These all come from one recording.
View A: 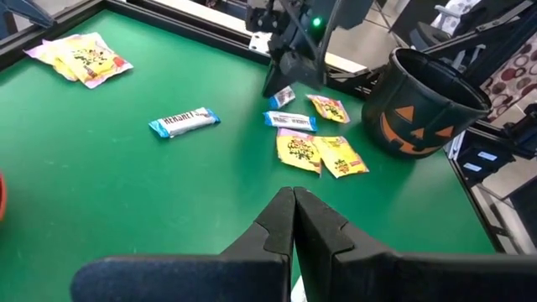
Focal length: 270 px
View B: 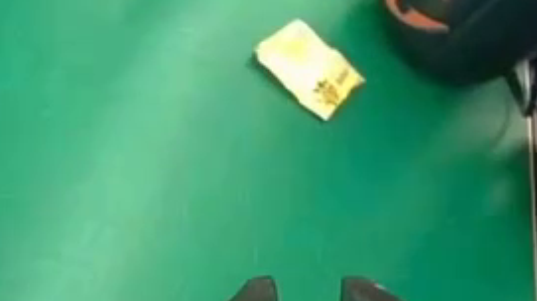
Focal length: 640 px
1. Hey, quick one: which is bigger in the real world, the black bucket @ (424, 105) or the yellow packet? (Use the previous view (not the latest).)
The black bucket
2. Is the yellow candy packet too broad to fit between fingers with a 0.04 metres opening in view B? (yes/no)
Yes
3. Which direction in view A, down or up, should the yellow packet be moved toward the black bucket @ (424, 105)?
Up
